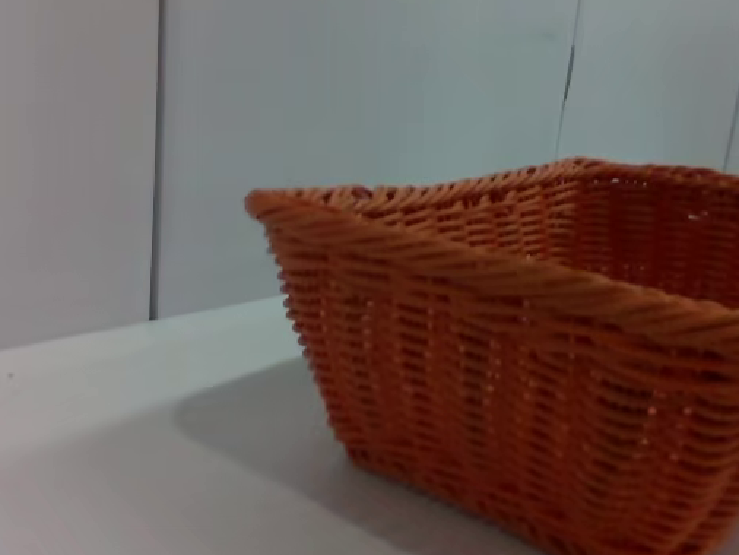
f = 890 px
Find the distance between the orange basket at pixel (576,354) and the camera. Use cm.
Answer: approximately 27.8 cm
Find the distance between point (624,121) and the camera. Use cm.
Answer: approximately 81.6 cm
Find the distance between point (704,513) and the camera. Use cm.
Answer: approximately 29.3 cm
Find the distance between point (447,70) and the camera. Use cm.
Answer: approximately 63.0 cm
